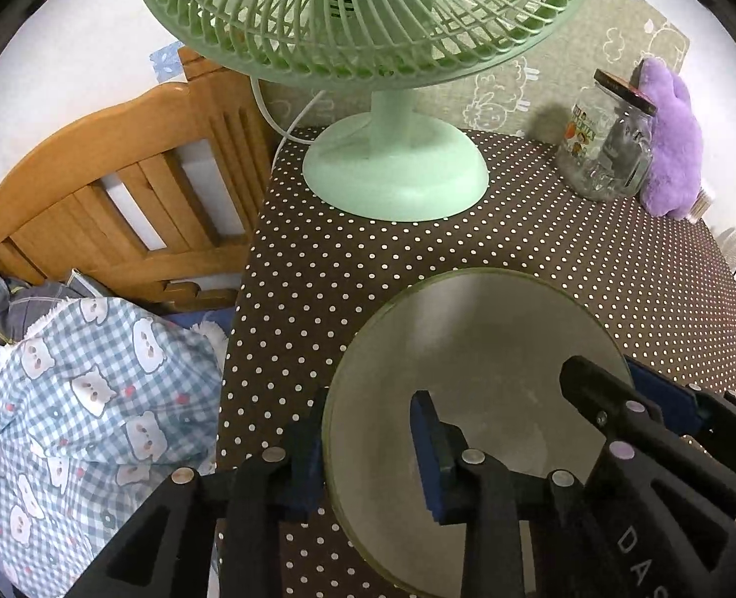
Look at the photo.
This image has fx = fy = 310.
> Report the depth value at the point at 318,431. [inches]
roughly 3.4 in
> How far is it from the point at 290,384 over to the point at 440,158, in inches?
roughly 8.5 in
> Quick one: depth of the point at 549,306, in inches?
roughly 4.5 in
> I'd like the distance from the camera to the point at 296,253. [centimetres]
roughly 21.2 cm
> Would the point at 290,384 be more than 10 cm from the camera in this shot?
yep
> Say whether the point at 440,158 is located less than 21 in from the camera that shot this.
yep
